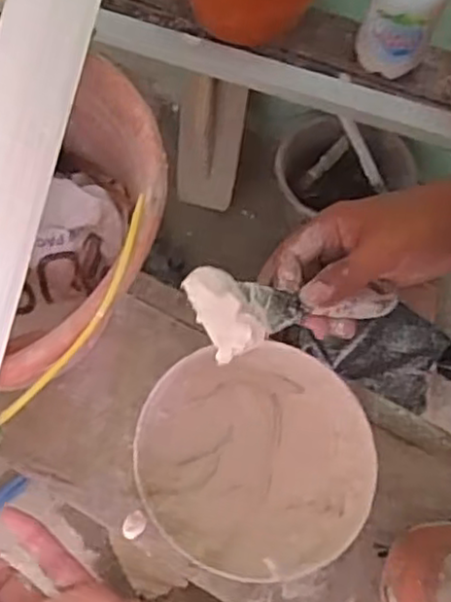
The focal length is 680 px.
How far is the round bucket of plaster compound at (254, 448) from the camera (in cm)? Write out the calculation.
Opposite edges: (132, 462), (377, 462)
True size ≈ 19.7 cm
Size in pixels = 377 − 132 = 245 px
Distance = focal length × true size ÷ size in pixels = 680 × 19.7 ÷ 245 = 54.7 cm
